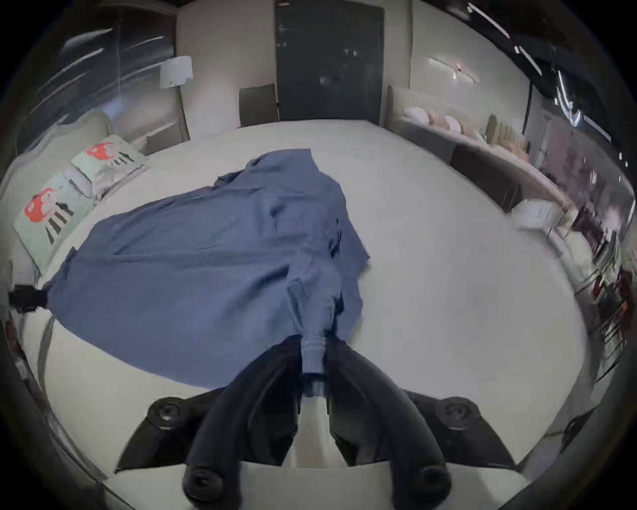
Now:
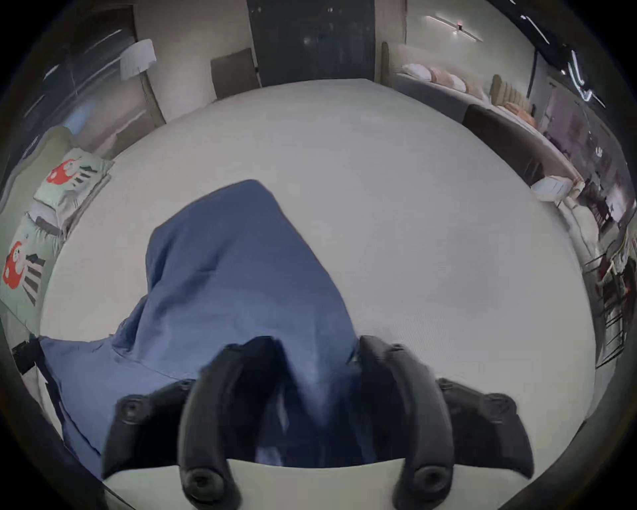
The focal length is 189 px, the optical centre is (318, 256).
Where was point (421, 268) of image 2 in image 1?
[363, 202]
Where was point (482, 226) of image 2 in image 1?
[412, 195]
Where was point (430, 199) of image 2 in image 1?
[377, 182]
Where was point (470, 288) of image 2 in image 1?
[393, 212]
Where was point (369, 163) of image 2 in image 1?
[346, 168]
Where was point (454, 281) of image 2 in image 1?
[382, 208]
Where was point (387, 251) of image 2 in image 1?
[346, 196]
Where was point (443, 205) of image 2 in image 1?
[385, 185]
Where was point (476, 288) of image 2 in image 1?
[398, 213]
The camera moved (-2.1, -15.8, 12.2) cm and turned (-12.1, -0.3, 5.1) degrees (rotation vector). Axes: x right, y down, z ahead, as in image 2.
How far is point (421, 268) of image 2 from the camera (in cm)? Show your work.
In image 1: (363, 202)
Lens distortion: too large to triangulate
Estimated depth: about 13.7 cm
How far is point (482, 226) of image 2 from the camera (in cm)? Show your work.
In image 1: (412, 195)
Lens distortion: too large to triangulate
Estimated depth: about 15.7 cm
